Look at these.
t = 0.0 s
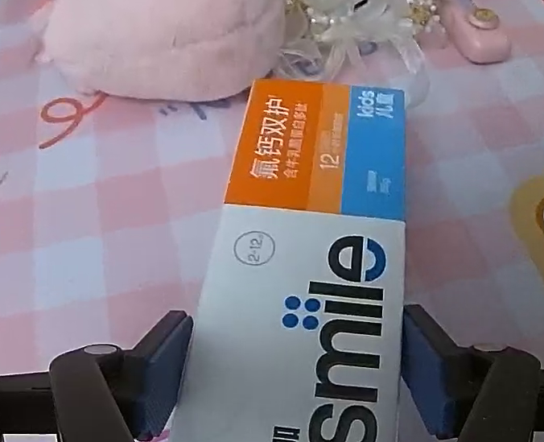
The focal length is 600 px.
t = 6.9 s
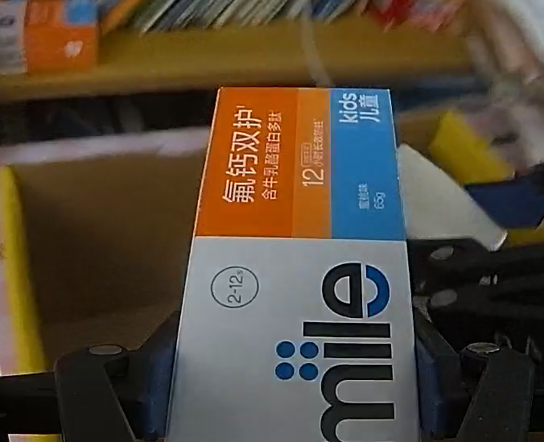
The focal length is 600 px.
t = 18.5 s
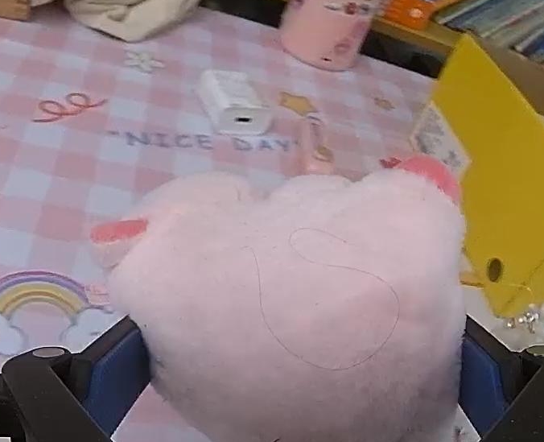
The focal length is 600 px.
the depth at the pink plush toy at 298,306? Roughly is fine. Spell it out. one hundred seventeen millimetres
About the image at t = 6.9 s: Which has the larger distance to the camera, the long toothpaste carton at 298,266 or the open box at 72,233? the open box
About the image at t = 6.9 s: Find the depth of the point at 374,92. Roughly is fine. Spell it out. one hundred sixty-five millimetres
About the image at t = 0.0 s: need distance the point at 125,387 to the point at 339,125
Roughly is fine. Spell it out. ninety-five millimetres
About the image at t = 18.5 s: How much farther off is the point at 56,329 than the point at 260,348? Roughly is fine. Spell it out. one hundred sixty-five millimetres
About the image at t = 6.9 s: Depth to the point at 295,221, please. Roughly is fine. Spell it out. one hundred forty millimetres
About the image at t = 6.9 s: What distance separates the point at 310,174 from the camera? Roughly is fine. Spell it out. one hundred forty-nine millimetres
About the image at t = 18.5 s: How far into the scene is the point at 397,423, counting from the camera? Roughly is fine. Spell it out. one hundred twenty millimetres
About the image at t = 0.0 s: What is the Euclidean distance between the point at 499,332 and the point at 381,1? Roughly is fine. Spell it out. one hundred sixty millimetres
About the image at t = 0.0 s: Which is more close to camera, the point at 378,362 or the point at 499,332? the point at 378,362
